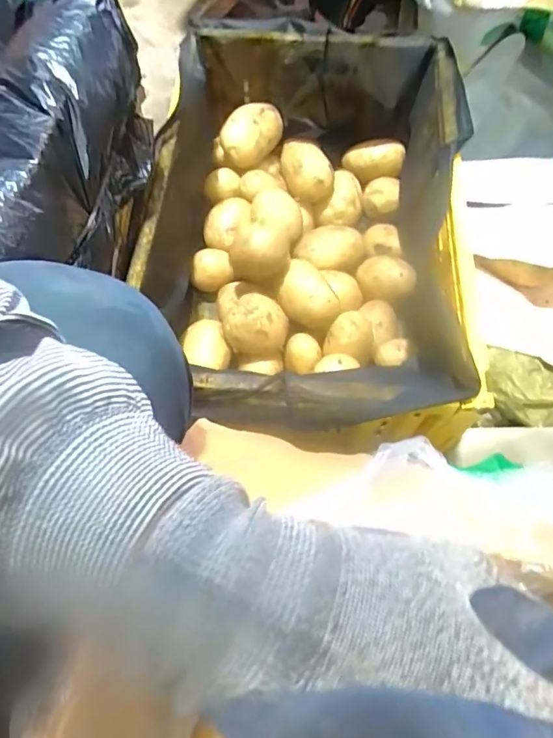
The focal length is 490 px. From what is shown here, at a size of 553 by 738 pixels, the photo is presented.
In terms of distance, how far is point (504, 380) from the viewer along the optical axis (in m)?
0.603

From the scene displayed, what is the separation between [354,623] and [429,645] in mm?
17

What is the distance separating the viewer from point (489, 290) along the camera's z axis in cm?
73.2

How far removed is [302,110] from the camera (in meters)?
0.820

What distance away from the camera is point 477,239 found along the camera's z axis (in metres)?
0.727

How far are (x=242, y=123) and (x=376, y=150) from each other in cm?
23.2

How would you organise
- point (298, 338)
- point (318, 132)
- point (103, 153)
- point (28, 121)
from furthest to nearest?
point (318, 132), point (298, 338), point (103, 153), point (28, 121)

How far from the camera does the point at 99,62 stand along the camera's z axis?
0.481m

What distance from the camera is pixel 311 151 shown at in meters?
0.785

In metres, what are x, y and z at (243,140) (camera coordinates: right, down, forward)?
(-0.054, -0.376, 0.801)

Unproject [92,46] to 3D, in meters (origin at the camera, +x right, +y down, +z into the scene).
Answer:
(-0.182, -0.318, 0.480)

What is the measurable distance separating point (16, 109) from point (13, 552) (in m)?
0.444

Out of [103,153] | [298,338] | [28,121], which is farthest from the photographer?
[298,338]

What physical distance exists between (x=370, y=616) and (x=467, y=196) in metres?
0.754

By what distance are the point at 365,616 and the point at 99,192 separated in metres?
0.496

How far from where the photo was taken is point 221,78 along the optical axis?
79.7 centimetres

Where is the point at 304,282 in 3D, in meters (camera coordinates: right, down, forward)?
(0.038, -0.118, 0.663)

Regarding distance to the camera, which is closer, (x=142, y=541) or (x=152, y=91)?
(x=142, y=541)

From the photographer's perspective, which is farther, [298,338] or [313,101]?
[313,101]

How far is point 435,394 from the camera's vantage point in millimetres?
484

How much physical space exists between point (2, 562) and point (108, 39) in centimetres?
52.6

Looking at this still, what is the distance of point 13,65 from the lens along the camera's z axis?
446mm
